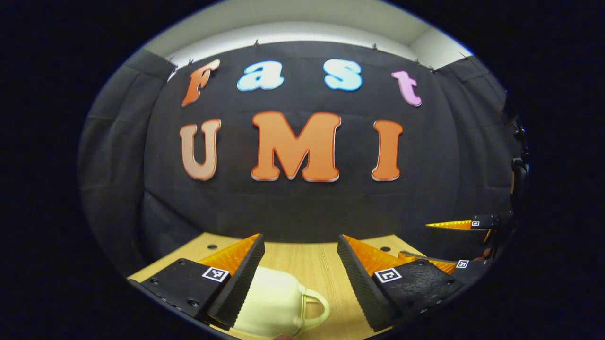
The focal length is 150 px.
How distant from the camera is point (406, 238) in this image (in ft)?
2.388

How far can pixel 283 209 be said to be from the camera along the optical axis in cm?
69.9

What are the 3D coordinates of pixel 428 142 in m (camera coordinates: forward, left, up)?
(0.620, -0.722, 0.195)

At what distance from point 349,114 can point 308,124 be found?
0.628 ft

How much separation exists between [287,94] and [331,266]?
84.3cm

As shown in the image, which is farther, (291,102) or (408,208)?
(408,208)

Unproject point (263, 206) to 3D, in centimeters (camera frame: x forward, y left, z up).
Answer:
(69.6, 18.4, -18.1)

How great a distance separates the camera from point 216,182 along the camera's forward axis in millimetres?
670

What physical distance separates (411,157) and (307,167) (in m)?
0.558

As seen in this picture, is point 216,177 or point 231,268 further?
point 216,177

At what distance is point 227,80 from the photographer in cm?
55.7

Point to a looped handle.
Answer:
(314,307)

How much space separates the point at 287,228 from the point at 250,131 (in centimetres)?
56.1

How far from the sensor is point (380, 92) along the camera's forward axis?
1.865ft

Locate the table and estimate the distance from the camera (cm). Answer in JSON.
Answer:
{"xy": [302, 264], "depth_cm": 51.9}

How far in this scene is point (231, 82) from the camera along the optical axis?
561 mm

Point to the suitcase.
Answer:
(269, 301)

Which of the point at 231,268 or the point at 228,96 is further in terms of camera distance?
the point at 228,96

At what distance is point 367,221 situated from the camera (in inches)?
28.22

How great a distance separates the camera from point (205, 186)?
67.7 centimetres
